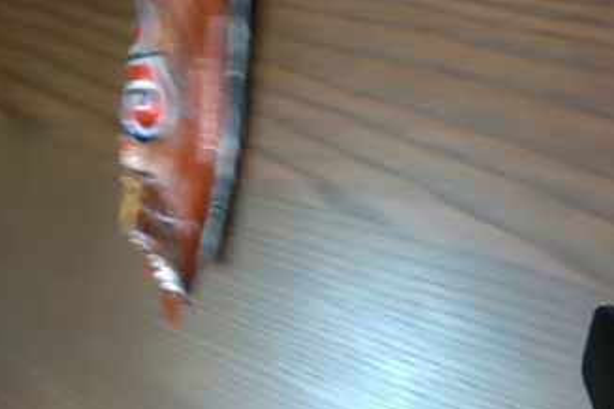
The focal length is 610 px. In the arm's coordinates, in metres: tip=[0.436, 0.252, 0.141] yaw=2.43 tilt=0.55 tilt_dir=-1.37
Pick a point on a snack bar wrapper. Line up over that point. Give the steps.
Snack bar wrapper: at (191, 51)
Spot straight below the gripper: (430, 212)
Error right in the image ≈ -0.086 m
Error up in the image ≈ 0.059 m
Image right, in the arm's axes = (cos(yaw), sin(yaw)) = (cos(2.43), sin(2.43)) = (-0.757, 0.653)
Image up, in the arm's axes = (-sin(yaw), cos(yaw)) = (-0.653, -0.757)
Move = error right × image right + error up × image up = -0.086 × (-0.757, 0.653) + 0.059 × (-0.653, -0.757) = (0.027, -0.101) m
New position = tip + move = (0.436, 0.252) + (0.027, -0.101) = (0.463, 0.151) m
Distance to move = √(0.027² + (-0.101)²) = 0.105 m
Lined up already (within 0.02 m)? 0.105 ≥ 0.02, so no
